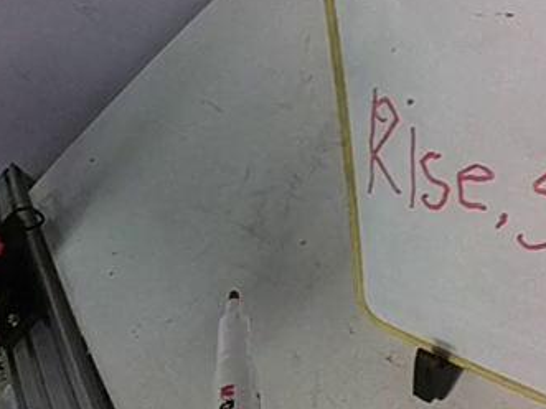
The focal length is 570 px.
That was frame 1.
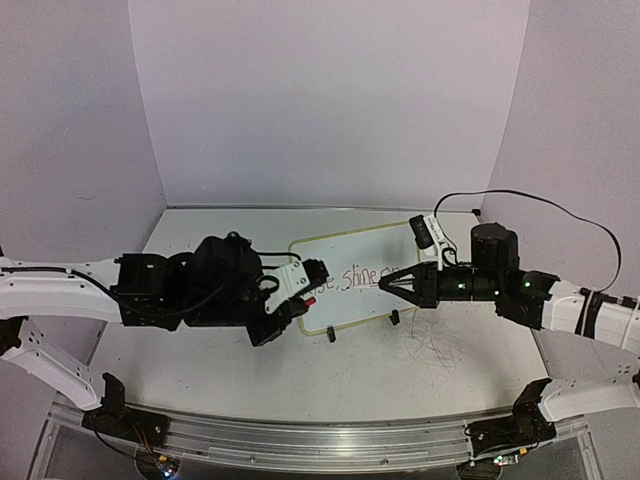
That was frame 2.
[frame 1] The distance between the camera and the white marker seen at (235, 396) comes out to 4.4 inches.
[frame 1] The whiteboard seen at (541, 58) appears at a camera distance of 7.7 inches.
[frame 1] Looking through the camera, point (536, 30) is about 7.6 inches away.
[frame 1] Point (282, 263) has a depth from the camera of 16.9 inches.
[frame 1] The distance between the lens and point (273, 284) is 16.7 inches.
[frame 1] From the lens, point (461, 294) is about 10.6 inches away.
